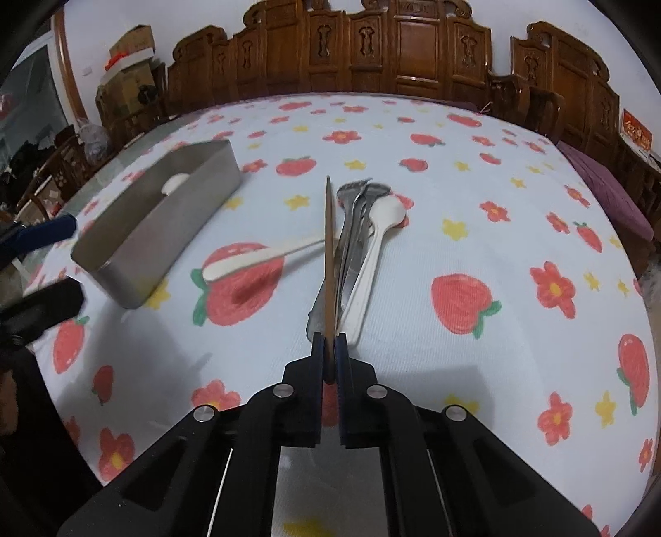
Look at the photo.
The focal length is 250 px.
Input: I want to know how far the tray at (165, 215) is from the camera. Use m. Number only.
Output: 0.183
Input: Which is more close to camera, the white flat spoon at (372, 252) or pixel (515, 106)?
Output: white flat spoon at (372, 252)
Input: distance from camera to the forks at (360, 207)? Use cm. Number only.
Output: 20.1
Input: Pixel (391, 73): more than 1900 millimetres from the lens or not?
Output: nope
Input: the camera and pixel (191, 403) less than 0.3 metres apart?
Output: yep
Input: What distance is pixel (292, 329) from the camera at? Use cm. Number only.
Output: 15.7
